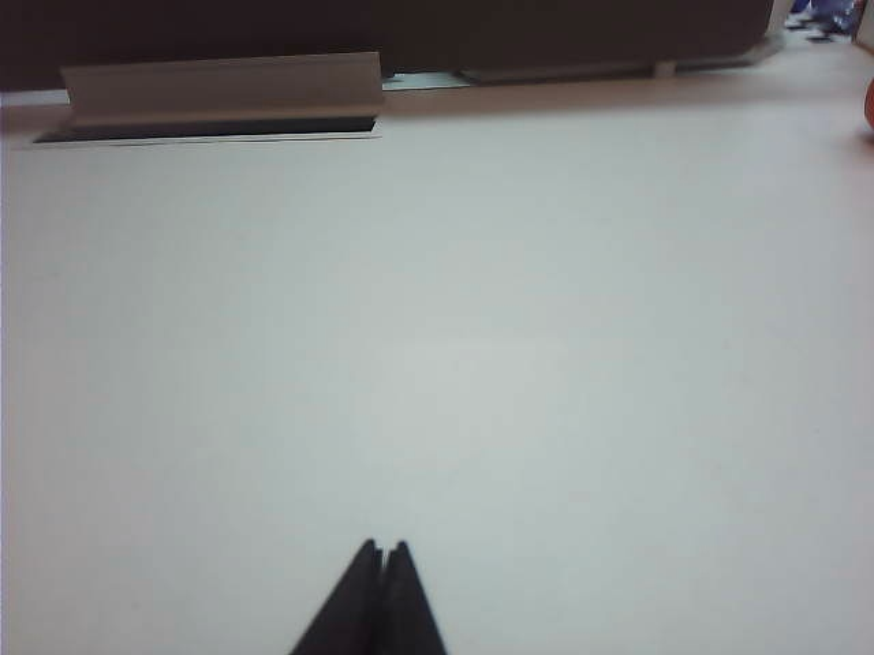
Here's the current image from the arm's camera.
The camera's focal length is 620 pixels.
> Tell me the actual length of the cover located at x=224, y=83. Round it.
37 centimeters
> If I'm looking through this camera, how far away is the cover located at x=224, y=83? Round it.
71 centimeters
